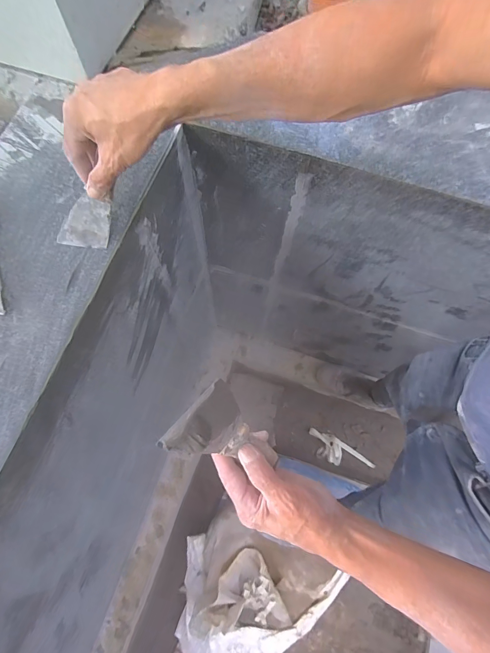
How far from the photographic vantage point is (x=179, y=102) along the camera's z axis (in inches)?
12.17

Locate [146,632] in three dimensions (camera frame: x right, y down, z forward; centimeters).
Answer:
(-34.7, 107.5, 122.9)

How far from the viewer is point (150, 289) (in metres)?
0.578

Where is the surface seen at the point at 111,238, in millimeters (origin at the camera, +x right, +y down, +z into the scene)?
(-166, -109, 434)

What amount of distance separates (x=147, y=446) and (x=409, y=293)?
3.185 ft

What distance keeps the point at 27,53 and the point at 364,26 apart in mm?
519

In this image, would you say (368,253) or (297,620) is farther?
(297,620)

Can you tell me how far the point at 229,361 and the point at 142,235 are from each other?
3.047 feet

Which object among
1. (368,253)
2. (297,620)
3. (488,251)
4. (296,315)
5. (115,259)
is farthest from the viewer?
(297,620)

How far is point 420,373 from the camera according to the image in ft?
2.308

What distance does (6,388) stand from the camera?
0.377 meters

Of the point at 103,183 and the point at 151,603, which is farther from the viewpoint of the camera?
the point at 151,603

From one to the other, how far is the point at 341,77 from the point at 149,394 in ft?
3.463

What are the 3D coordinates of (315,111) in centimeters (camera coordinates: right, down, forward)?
(6.5, -19.8, 32.2)

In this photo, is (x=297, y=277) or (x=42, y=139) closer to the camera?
(x=42, y=139)

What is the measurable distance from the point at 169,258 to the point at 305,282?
35.2cm

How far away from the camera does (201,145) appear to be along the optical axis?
52.7 centimetres

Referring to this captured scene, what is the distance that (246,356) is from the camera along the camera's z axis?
4.726ft

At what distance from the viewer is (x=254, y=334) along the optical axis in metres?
1.345

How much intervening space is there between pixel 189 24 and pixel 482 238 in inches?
23.53

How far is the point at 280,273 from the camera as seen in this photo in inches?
32.94

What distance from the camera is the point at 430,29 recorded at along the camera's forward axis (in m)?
0.262

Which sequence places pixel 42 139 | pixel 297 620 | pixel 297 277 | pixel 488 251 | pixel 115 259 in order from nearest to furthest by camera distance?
pixel 115 259, pixel 42 139, pixel 488 251, pixel 297 277, pixel 297 620
